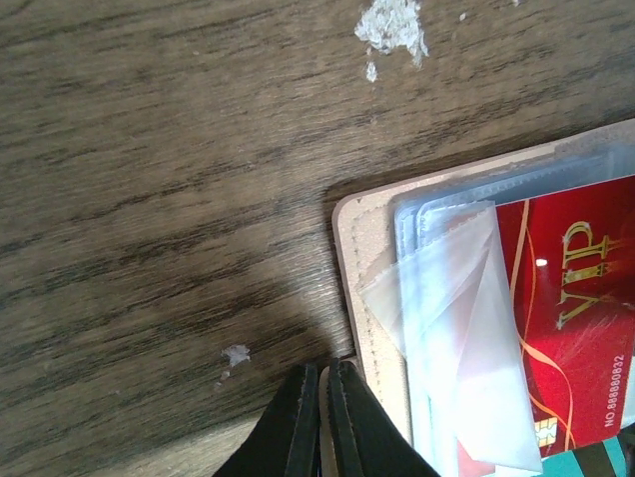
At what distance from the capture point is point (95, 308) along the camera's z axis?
7.6 centimetres

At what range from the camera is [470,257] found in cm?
9.1

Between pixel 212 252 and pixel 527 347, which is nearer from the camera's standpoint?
pixel 212 252

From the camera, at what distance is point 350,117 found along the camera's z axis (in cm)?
8.1

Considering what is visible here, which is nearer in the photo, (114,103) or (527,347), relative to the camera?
(114,103)

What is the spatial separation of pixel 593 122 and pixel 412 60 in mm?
57

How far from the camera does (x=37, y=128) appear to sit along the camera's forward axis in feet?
0.21

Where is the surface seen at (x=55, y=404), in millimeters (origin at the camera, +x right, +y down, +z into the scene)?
(-53, 34, 79)

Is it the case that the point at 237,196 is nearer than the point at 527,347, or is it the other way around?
the point at 237,196

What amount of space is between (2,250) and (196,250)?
0.03m

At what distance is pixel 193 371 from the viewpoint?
8.6 cm

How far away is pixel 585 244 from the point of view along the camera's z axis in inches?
3.65

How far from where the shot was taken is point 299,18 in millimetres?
72

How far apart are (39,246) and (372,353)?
0.07 metres

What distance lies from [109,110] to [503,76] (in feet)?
0.27

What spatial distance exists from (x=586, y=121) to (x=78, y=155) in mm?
117

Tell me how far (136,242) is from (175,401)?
1.48 inches

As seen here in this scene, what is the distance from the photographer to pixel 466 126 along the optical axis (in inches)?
3.53

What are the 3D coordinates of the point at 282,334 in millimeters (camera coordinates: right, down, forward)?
(-8, 22, 90)

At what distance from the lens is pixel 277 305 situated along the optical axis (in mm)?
88

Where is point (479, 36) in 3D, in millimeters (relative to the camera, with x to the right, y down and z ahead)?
(35, -44, 84)
